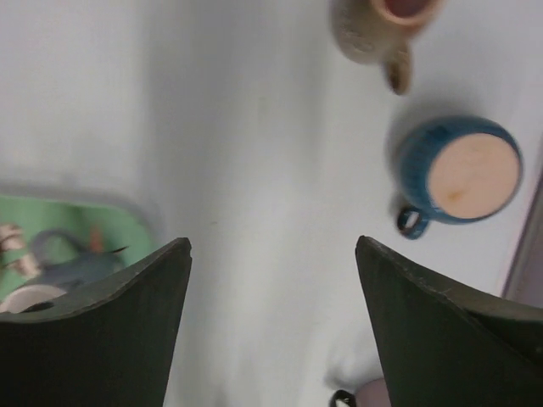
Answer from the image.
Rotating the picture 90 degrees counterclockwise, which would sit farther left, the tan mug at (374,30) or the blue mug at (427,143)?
The tan mug
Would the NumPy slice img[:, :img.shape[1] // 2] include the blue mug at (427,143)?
No
